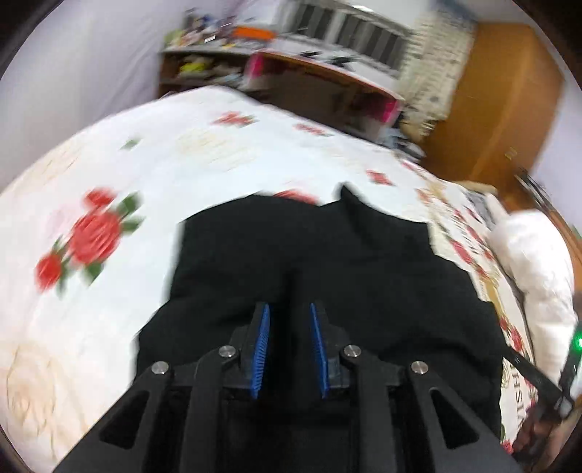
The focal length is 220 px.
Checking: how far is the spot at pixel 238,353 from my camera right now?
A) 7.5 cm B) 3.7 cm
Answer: A) 7.5 cm
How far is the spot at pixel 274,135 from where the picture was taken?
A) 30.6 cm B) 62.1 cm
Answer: B) 62.1 cm
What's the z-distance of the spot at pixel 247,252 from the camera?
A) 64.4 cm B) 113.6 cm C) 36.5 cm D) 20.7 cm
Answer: D) 20.7 cm
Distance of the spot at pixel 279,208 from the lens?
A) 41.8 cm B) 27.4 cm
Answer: B) 27.4 cm
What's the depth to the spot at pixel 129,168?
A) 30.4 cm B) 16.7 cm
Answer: A) 30.4 cm
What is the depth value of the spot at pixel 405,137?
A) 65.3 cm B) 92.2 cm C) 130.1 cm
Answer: C) 130.1 cm
